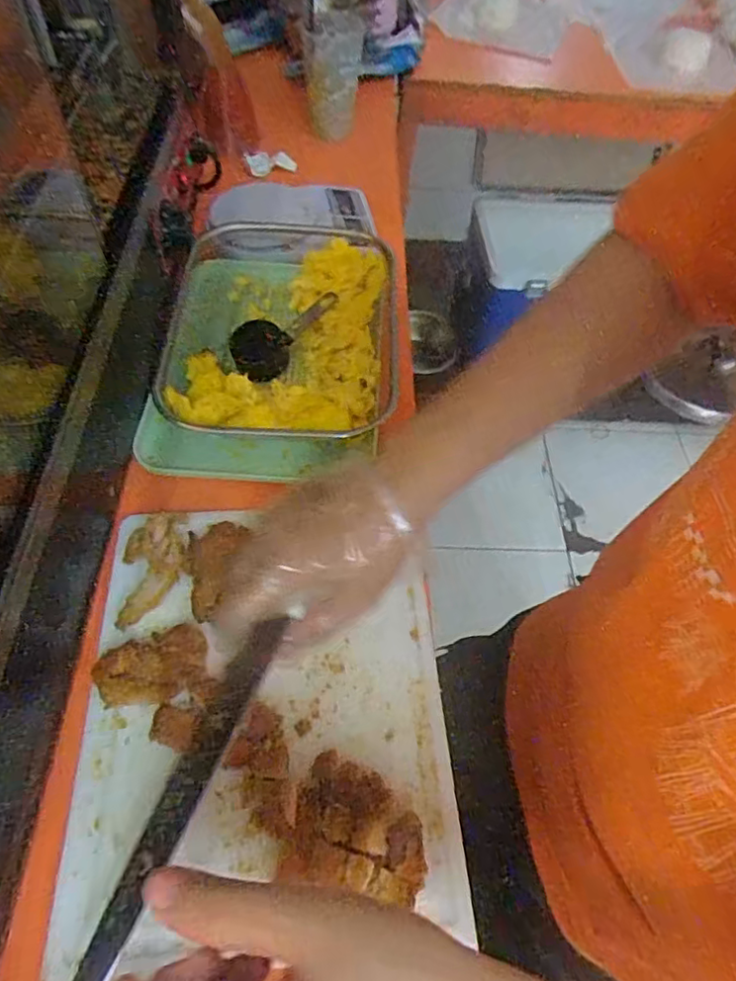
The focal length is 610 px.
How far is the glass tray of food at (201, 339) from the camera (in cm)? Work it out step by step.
Edges: (145, 404), (396, 404)
Actual span ≈ 25.5 cm
Apparent span = 396 - 145 = 251 px
Distance from the camera = focal length * actual span / apparent span = 610 * 25.5 / 251 = 62.0 cm
